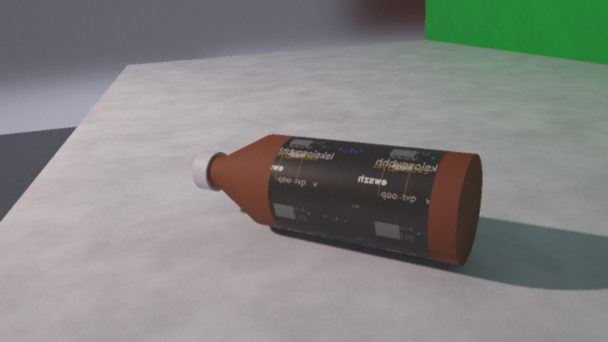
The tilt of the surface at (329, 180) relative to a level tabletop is 58 deg.
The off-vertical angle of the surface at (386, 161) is 64 deg.
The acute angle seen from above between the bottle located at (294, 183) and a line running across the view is 30 deg.
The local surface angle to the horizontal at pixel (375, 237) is 64 deg.
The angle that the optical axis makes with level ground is 19 deg.
